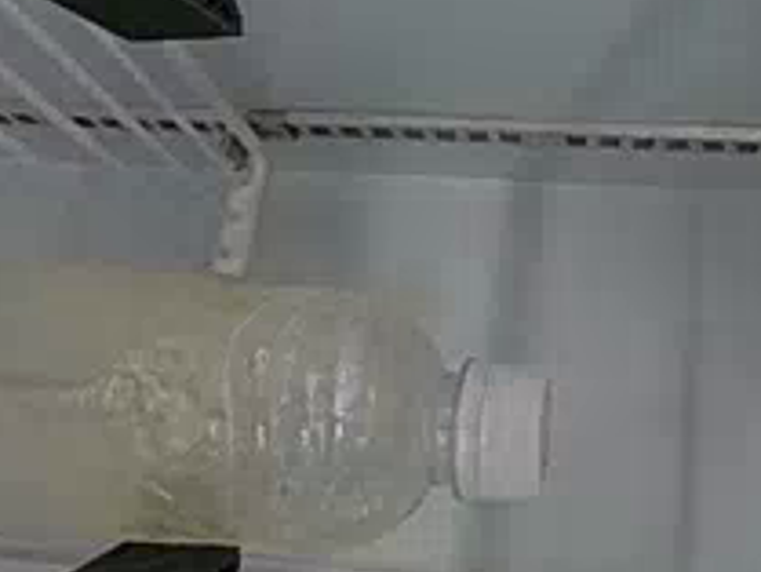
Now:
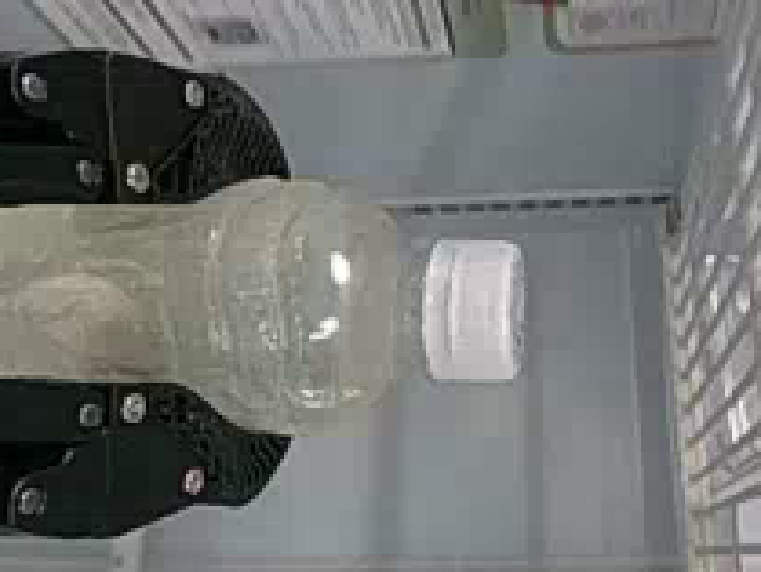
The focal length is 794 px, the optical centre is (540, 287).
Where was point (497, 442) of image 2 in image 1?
[643, 444]
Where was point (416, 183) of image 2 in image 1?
[580, 101]
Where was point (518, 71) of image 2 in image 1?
out of view
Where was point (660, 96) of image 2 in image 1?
out of view
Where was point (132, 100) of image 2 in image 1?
out of view
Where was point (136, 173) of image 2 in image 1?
out of view
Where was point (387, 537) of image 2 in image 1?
[495, 549]
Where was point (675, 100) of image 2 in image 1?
out of view
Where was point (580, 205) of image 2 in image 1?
out of view
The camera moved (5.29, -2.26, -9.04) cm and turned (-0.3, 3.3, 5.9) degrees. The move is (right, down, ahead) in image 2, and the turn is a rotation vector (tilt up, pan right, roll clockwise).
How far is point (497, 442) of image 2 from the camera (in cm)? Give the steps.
Same point in image 1: (643, 444)
Lens distortion: small
Corrected for the turn = (643, 444) rotated by (0.3, -3.3, -5.9) degrees = (612, 430)
Disparity in x = 612 - 497 = 115 px
Pixels from centre = 612 - 540 = 72 px
Depth = (focal length * move right - pixels from centre * move ahead) / disparity = (794 * 5.29 - 72 * (-9.04)) / 115 = (4200.26 - (-650.88)) / 115 = 4851.14 / 115 = 42.2 cm
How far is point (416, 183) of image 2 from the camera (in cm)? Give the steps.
Same point in image 1: (580, 101)
Lens distortion: small
Corrected for the turn = (580, 101) rotated by (0.3, -3.3, -5.9) degrees = (515, 96)
Disparity in x = 515 - 416 = 99 px
Pixels from centre = 515 - 540 = -25 px
Depth = (focal length * move right - pixels from centre * move ahead) / disparity = (794 * 5.29 - (-25) * (-9.04)) / 99 = (4200.26 - 226) / 99 = 3974.26 / 99 = 40.1 cm
